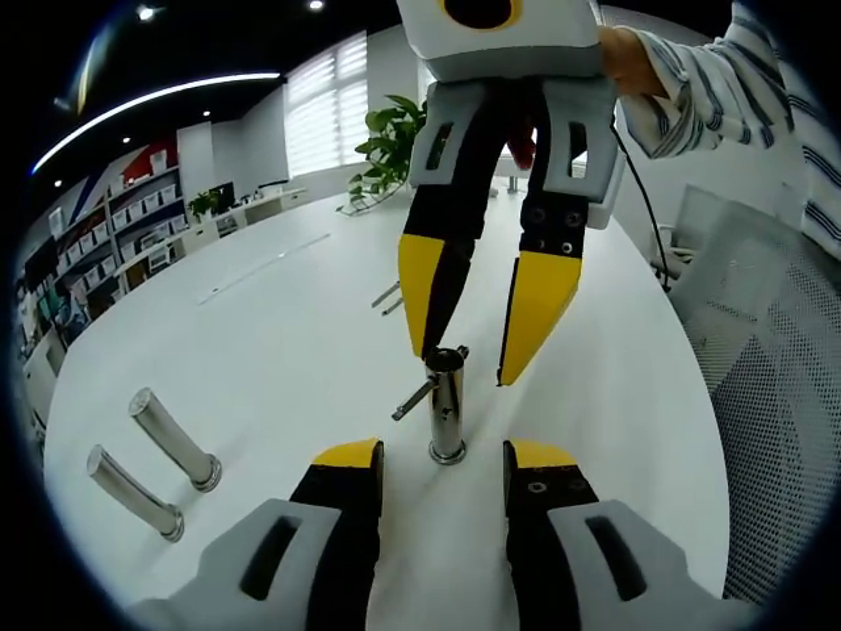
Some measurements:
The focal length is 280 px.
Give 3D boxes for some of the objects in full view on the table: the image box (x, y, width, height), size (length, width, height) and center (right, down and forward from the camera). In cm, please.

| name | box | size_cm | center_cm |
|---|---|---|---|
| shiny metal cylinder | [424, 346, 45, 119] | [1.5, 1.0, 6.7] | [1.1, 4.4, 10.6] |

